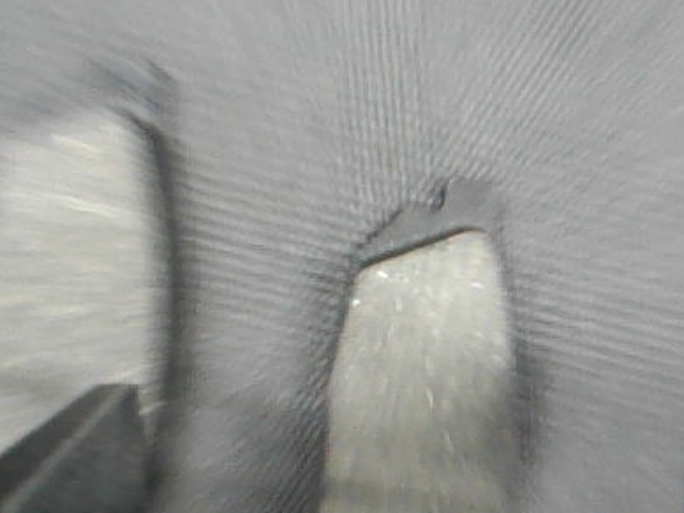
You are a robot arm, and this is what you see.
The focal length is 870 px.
Input: In three-dimensional space, how far apart are the spot at x=559, y=118 and the spot at x=670, y=136?
[A] 24 mm
[B] 12 mm
Output: A
Input: Estimate, in the real 3D scene, the distance from the spot at x=557, y=39 to the spot at x=297, y=203.
[A] 66 mm
[B] 34 mm
Output: A
Input: Determine whether the spot at x=492, y=126 is located at a distance greater than 270 mm from the camera.
[A] Yes
[B] No
Output: B
Input: How far from the camera would you say the spot at x=559, y=118 is?
[A] 89 mm
[B] 183 mm
Output: B
